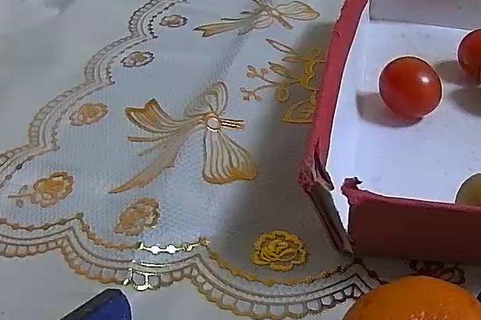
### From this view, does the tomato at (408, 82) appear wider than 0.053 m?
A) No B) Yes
A)

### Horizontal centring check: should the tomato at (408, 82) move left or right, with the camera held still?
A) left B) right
A)

